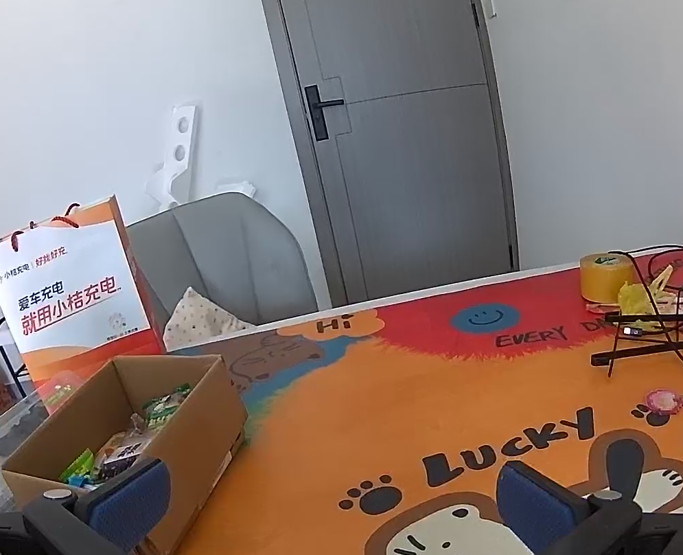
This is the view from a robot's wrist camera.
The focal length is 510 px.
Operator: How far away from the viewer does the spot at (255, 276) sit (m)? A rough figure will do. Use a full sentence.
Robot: Relative to the camera, the spot at (255, 276) sits at a depth of 1.2 m.
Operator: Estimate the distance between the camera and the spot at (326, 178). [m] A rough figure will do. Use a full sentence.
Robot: The spot at (326, 178) is at a depth of 2.1 m.
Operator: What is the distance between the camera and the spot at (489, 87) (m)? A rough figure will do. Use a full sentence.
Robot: The camera is separated from the spot at (489, 87) by 2.0 m.
